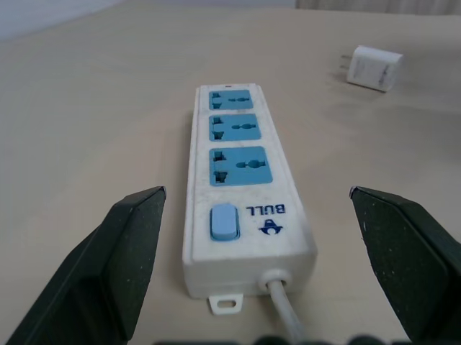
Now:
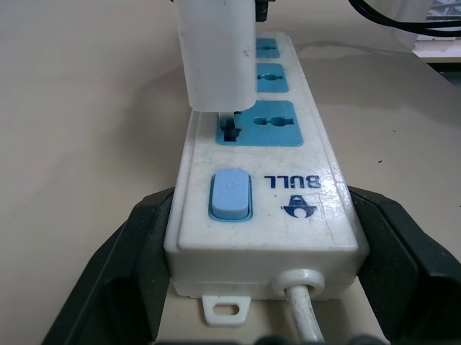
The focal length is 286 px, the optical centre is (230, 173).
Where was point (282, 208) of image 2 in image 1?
moved
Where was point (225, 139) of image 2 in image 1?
moved
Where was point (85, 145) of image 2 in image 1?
hidden
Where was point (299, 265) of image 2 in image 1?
moved
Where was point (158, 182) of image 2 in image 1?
hidden
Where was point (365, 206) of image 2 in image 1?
on the gripper
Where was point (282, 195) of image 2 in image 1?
moved
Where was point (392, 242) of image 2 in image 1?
on the gripper
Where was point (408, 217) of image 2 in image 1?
on the gripper
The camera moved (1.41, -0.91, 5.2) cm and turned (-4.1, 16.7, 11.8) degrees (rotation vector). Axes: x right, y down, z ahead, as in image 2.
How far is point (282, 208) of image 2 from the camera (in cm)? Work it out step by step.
In image 1: it moved, so can't triangulate
Estimated depth ~ 8.6 cm
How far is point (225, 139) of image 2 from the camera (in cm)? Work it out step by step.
In image 1: it moved, so can't triangulate
Estimated depth ~ 11.4 cm
